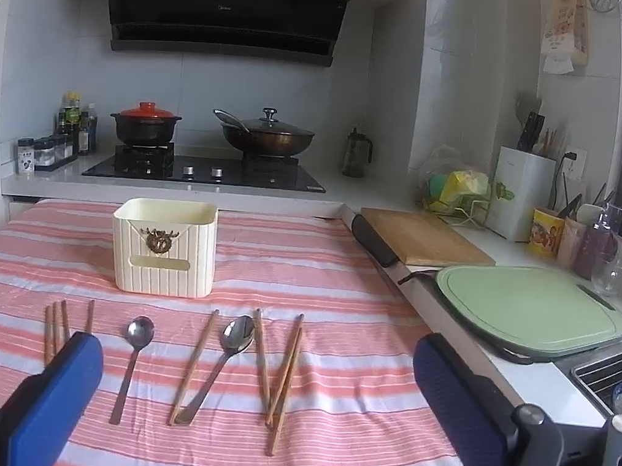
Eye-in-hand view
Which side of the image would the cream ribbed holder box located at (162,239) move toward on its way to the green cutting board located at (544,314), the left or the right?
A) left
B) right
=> B
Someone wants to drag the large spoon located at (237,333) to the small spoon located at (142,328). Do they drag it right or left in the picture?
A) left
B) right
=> A
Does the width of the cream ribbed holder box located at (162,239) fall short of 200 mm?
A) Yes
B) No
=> A
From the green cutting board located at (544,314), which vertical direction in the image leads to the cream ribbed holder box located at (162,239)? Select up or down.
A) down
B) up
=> B
